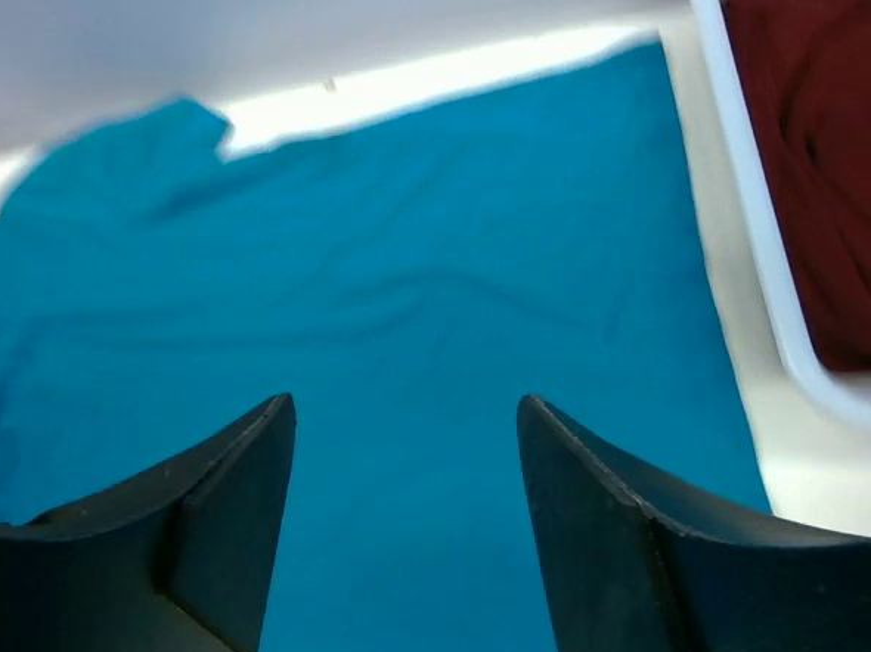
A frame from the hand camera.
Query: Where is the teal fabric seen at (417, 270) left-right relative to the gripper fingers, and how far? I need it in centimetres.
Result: right: 0.6
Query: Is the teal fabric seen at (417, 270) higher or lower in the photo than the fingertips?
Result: higher
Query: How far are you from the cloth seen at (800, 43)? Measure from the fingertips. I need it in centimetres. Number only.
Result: 36.5
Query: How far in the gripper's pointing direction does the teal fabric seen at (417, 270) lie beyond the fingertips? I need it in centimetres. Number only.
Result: 22.1
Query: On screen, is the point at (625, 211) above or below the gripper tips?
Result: above
